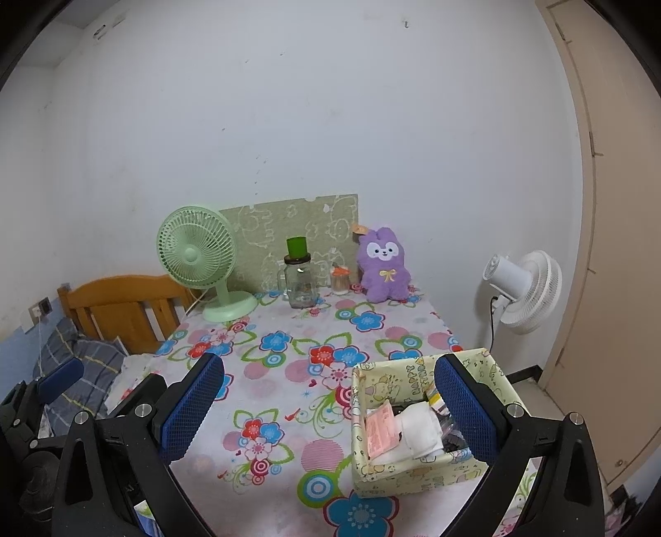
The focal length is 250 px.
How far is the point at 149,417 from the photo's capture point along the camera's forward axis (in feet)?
0.20

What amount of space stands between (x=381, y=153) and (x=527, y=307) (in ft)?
2.10

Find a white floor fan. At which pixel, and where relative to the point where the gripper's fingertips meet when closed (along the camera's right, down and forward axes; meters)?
[523,291], offset (0.607, -0.010, 0.497)

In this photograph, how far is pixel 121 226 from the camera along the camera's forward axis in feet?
2.32

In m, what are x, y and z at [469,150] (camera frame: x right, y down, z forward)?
(0.461, -0.432, 0.655)

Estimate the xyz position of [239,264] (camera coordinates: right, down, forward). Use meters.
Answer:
(-0.289, -0.062, 0.791)

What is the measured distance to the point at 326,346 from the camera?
1.710ft

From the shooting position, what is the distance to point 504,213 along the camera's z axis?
2.396ft

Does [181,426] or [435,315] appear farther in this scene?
[435,315]

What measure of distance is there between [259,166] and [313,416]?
66.4 cm

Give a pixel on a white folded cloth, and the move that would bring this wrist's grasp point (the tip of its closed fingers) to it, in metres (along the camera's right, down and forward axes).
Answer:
(419, 430), offset (0.098, 0.122, 0.100)

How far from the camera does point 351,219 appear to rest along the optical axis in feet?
2.45

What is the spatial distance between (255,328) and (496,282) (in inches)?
27.95

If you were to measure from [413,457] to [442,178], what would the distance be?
0.75m

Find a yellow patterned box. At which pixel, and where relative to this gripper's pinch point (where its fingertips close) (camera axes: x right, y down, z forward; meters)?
[417,467], offset (0.078, 0.126, 0.042)

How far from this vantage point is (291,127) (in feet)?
2.09

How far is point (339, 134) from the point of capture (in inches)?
25.53

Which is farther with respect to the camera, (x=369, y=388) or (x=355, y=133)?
(x=355, y=133)

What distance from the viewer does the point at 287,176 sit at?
693 millimetres

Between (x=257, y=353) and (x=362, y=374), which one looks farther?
(x=257, y=353)
